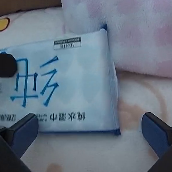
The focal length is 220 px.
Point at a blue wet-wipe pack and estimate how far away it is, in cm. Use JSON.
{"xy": [62, 82], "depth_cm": 15.9}
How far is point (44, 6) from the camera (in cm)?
27.6
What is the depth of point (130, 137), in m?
0.148
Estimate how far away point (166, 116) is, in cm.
15.2
